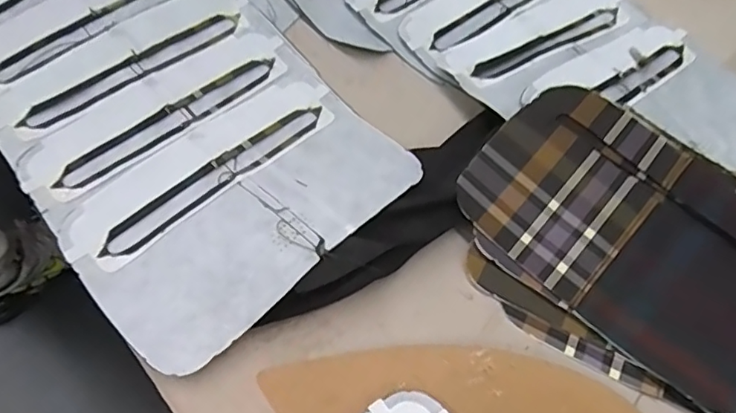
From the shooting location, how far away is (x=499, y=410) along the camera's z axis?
11.33 inches

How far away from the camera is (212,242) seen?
1.045 ft

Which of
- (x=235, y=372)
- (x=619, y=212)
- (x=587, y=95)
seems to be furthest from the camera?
(x=587, y=95)

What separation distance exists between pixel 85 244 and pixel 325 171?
0.145 m

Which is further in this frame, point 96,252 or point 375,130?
point 375,130

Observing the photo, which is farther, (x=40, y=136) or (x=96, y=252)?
(x=40, y=136)

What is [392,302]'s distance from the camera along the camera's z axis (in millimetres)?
319

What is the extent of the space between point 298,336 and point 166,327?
70 mm

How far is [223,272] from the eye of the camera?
1.009 ft

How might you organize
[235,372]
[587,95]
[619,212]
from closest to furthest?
[235,372]
[619,212]
[587,95]

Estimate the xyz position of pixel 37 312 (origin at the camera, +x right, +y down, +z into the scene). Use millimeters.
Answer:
(-637, 204, 1065)

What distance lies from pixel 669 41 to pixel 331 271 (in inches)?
13.13

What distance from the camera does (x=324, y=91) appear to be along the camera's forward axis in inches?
15.25

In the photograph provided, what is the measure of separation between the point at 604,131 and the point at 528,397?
6.71 inches

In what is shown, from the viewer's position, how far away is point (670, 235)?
32.7cm

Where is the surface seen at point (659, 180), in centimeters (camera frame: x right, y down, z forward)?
(17.9, -1.6, 34.0)

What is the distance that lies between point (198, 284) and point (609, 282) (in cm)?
23.2

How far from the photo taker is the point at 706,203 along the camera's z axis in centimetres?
33.6

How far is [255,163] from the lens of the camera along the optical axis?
354mm

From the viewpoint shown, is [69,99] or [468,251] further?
[69,99]

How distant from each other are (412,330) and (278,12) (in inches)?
10.36

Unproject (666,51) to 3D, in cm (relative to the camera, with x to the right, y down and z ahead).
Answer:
(23.3, -12.1, 43.2)

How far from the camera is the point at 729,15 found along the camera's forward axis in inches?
18.11
